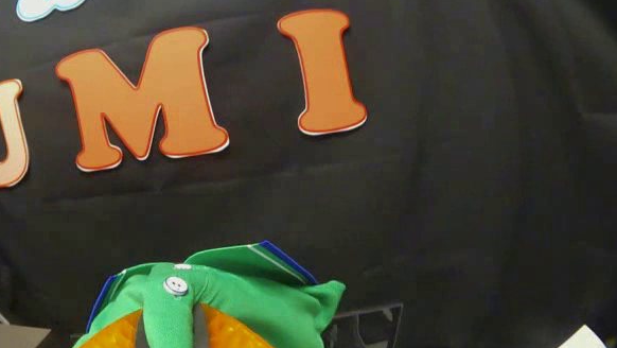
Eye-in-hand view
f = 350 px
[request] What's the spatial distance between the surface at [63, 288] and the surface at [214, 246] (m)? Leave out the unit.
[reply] 0.553
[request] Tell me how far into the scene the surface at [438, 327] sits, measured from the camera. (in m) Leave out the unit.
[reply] 1.002
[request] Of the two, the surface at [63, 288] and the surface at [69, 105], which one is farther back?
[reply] surface at [63, 288]
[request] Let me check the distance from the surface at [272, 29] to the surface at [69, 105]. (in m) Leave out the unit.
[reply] 0.561
